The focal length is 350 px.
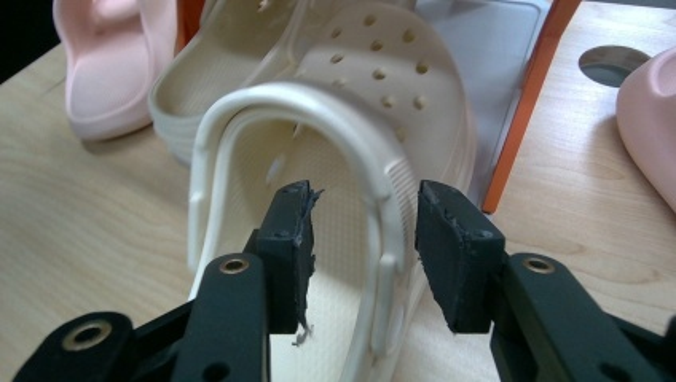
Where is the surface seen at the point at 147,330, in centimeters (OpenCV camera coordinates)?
(-3.5, 2.5, 6.3)

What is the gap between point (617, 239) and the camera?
7.36 inches

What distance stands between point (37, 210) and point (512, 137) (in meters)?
0.33

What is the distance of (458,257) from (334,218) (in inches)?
5.11

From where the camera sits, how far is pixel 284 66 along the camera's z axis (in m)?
0.22

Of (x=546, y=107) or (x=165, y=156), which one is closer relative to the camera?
(x=546, y=107)

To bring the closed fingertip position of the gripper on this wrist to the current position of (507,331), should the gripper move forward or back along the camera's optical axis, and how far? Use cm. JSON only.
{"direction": "back", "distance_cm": 4.4}

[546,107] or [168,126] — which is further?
[546,107]

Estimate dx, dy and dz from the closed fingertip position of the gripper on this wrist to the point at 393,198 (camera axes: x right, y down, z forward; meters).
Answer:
(0.007, -0.004, -0.015)

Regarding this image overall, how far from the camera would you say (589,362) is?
4.8 cm

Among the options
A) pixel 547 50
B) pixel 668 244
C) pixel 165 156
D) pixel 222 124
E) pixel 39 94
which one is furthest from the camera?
pixel 39 94

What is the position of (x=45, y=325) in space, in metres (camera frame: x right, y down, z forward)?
(-0.177, 0.082, 0.209)

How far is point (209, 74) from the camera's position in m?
0.25

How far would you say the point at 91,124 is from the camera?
275 millimetres

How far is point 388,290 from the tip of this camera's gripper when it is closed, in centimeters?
2.6

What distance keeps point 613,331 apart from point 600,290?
155 mm

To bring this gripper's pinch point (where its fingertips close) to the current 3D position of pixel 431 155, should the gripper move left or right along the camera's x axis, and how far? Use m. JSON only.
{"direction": "right", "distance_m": 0.037}

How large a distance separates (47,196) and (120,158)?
6.1cm

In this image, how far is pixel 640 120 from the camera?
199 mm

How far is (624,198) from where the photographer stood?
0.654ft

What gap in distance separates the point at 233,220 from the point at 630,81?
0.25 metres

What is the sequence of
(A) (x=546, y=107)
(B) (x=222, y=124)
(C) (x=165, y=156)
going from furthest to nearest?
(C) (x=165, y=156) > (A) (x=546, y=107) > (B) (x=222, y=124)

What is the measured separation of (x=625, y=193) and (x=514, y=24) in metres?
0.17

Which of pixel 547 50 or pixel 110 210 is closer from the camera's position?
pixel 547 50

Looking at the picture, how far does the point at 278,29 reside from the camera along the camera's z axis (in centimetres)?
28.2

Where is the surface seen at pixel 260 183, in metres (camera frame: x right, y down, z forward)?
(-0.040, -0.004, 0.181)

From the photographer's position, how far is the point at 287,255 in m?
0.07
